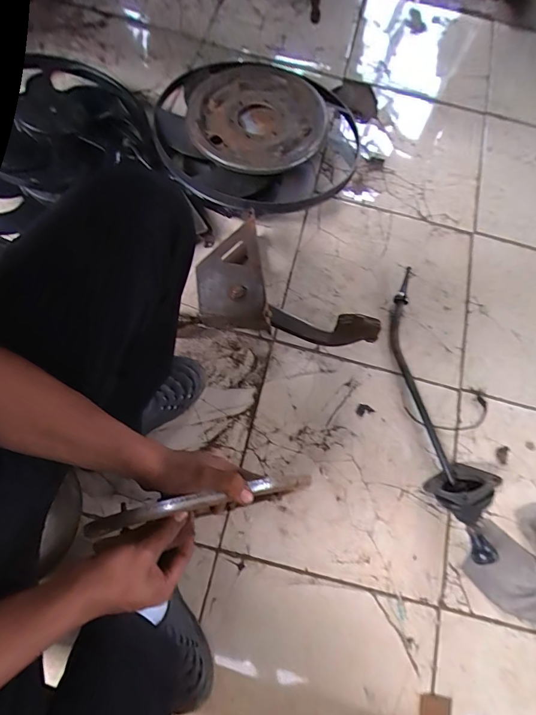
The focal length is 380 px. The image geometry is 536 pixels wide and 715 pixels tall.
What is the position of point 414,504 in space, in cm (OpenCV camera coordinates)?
(27.3, 27.3, 71.7)

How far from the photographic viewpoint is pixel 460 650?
2.113 ft

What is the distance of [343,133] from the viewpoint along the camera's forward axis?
0.91 meters

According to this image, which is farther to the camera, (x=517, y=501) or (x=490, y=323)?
(x=490, y=323)

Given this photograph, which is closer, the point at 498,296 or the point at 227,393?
the point at 227,393

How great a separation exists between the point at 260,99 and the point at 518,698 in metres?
1.16

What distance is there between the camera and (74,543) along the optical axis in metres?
0.64

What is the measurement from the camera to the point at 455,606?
0.67 m

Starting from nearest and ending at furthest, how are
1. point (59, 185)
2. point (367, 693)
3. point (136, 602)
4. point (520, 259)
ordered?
1. point (136, 602)
2. point (367, 693)
3. point (59, 185)
4. point (520, 259)

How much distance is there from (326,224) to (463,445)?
1.792 ft

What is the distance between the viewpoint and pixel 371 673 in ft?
2.07

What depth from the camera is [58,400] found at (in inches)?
15.23

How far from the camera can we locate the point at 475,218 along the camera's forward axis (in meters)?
0.87

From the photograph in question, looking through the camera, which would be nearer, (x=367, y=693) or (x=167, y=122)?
(x=367, y=693)

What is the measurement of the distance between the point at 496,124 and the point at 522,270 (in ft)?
1.14

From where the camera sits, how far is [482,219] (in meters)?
0.87

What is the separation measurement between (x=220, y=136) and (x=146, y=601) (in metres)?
0.77

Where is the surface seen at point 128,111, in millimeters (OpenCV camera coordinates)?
(-287, -506, 793)

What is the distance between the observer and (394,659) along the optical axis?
63.9 centimetres

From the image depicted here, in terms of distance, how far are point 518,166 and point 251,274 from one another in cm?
64.1

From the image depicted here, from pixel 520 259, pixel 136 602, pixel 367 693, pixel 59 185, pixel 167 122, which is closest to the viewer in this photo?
pixel 136 602

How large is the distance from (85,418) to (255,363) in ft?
1.35

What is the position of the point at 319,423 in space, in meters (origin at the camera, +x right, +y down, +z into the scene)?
(0.100, 0.127, 0.746)
